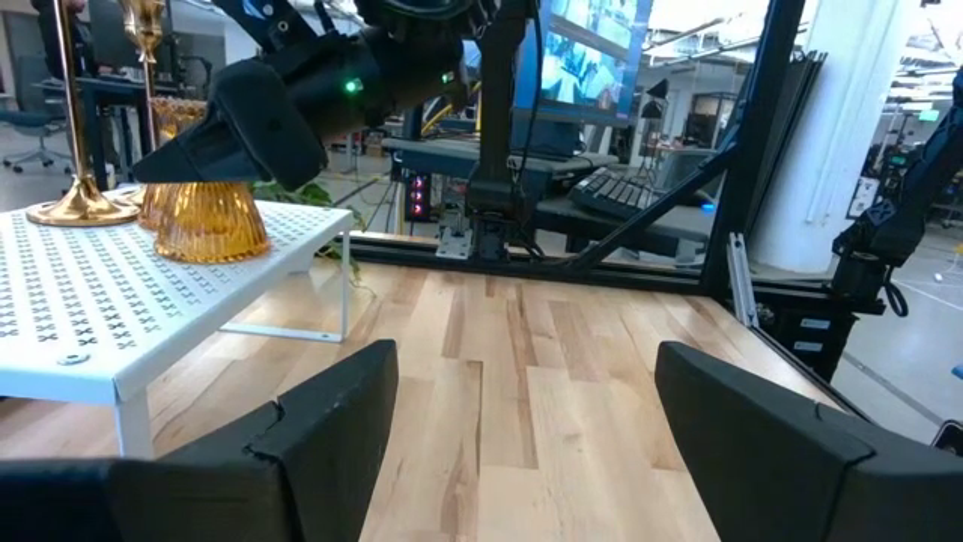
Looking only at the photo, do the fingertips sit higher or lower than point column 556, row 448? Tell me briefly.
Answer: In the photo, the fingertips appear higher than point column 556, row 448.
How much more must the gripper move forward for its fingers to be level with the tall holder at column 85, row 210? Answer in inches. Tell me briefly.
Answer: Looks like 11.1 in.
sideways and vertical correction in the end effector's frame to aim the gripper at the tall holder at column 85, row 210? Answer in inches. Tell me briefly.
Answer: You'd move 13.0 in left and 1.0 in down.
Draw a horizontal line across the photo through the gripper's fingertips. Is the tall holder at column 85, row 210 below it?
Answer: No.
